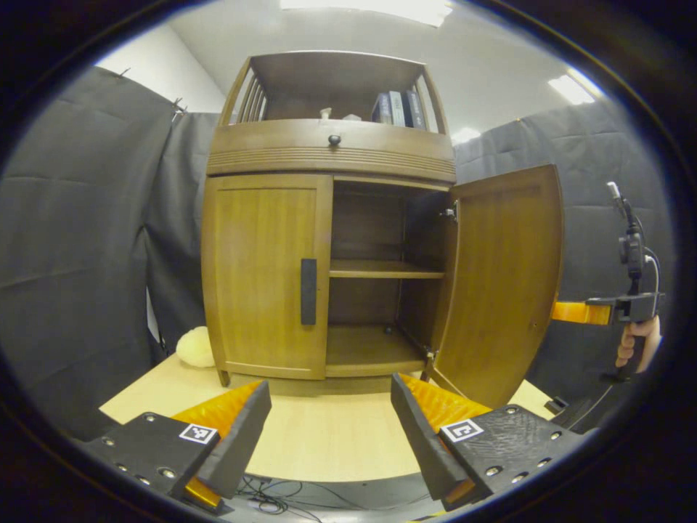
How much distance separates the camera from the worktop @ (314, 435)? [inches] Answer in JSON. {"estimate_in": 13}
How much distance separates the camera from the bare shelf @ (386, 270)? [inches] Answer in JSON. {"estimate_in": 21}
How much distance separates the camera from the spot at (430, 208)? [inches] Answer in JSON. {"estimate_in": 24}
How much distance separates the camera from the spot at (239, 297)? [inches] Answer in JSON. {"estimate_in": 18}
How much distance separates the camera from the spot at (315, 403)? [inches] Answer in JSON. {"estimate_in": 19}
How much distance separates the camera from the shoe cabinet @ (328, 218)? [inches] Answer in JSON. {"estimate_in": 18}
